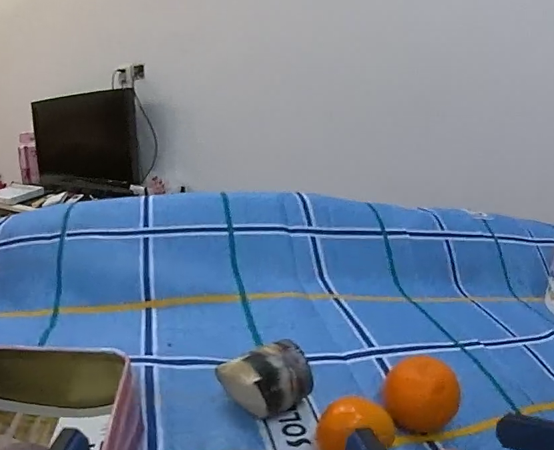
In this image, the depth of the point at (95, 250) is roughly 0.3m.
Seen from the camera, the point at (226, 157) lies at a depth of 1.7m.
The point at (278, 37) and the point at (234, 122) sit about 0.4m from each other.
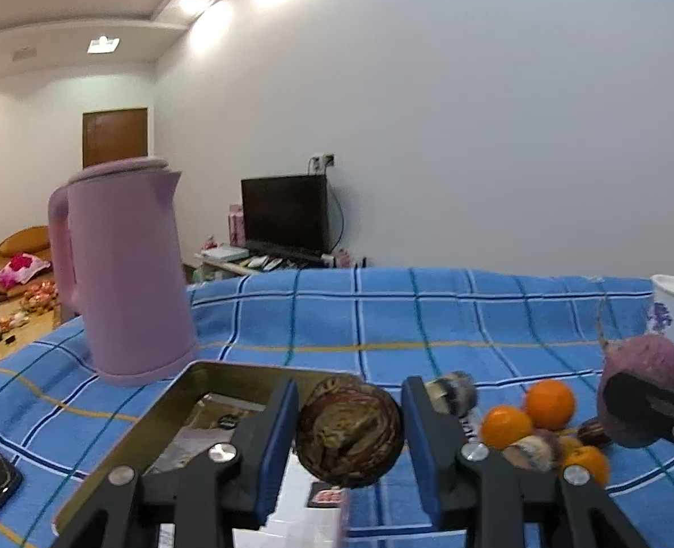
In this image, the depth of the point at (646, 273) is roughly 0.9m.
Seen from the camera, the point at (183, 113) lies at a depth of 3.1m.
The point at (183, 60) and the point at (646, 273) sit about 4.2m from each other.
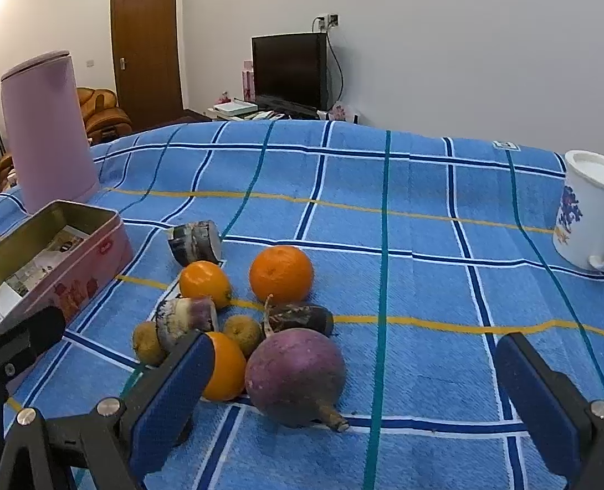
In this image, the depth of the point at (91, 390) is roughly 0.2m.
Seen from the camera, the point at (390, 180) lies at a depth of 0.4m.
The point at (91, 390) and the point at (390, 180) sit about 0.4m from each other.
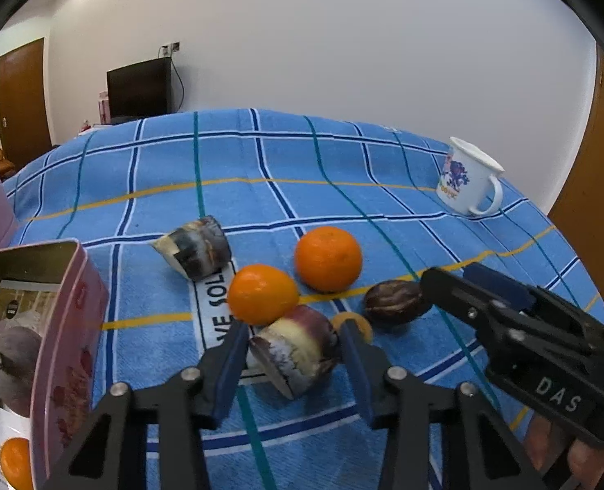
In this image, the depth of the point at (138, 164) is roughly 0.2m.
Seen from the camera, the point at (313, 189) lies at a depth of 0.3m.
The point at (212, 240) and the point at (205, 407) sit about 0.1m from each other.
